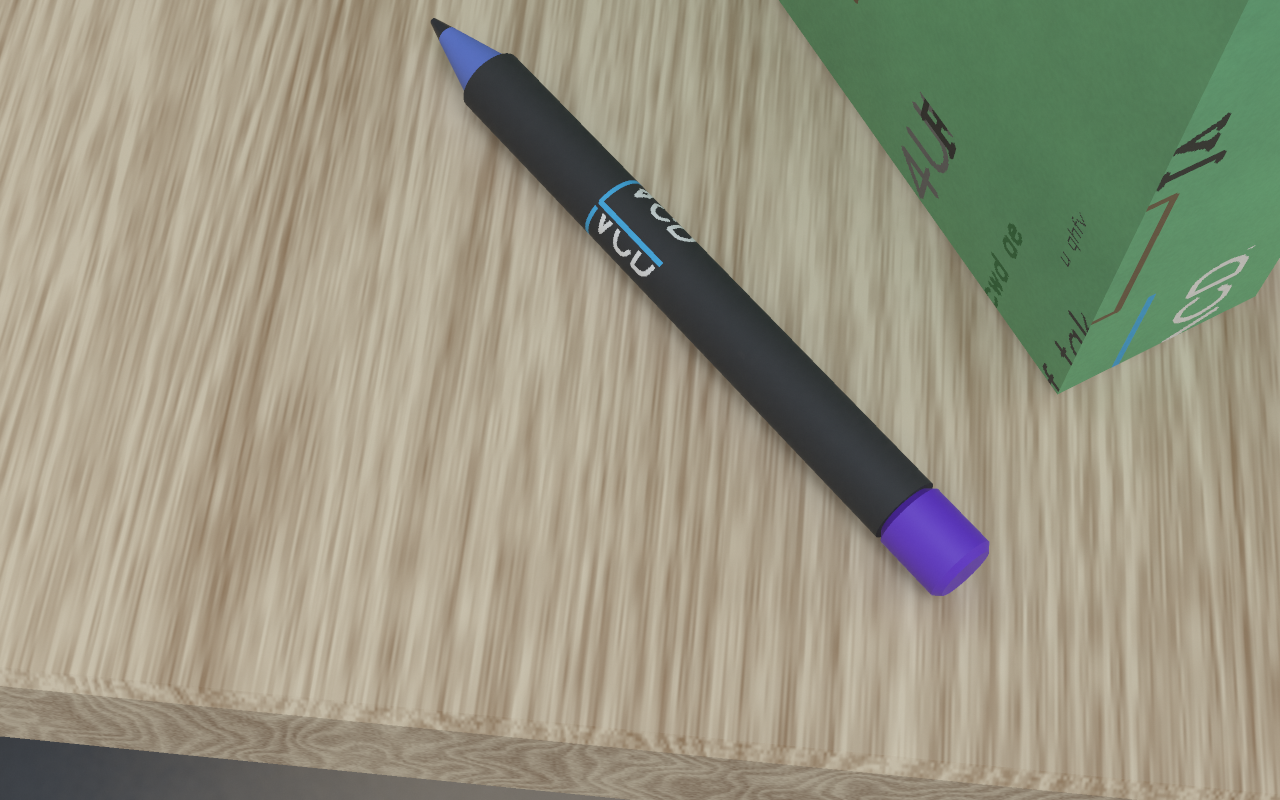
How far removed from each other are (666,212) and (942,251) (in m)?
0.042

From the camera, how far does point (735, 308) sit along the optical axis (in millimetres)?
254

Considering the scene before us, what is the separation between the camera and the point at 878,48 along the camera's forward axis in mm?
265

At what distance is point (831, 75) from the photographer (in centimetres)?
28.5

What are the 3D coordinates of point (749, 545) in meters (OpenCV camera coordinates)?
(0.015, 0.020, 0.249)

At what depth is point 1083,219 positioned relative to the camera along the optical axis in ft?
0.758

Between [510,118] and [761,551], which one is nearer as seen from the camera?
[761,551]

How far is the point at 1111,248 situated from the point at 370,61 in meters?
0.121

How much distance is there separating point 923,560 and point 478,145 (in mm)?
94

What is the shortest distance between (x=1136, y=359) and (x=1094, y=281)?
0.032m

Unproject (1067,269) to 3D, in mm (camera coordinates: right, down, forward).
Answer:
(56, -17, 241)

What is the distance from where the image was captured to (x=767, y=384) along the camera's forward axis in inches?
9.84

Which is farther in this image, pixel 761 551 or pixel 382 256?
pixel 382 256

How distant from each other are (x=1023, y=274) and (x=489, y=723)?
0.095 metres

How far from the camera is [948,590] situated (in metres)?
0.243

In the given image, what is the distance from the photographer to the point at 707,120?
0.281m

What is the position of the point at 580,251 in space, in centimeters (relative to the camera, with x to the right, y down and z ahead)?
(-0.9, -2.2, 27.0)

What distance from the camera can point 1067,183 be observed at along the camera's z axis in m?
0.231

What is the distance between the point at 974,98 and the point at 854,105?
0.039 metres

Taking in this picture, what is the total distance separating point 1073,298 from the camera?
0.796ft
